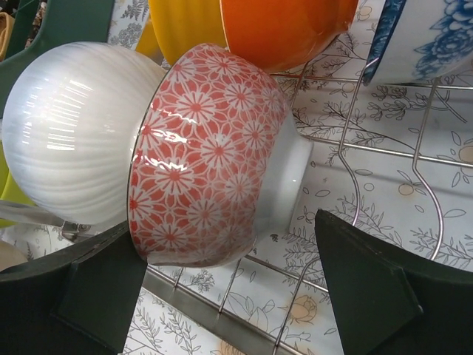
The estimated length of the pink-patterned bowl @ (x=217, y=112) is 95 millimetres.
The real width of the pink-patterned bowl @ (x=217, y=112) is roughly 49 millimetres.
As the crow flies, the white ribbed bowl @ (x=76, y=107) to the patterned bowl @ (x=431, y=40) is 154 millimetres.
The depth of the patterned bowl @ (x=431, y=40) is 109 millimetres.
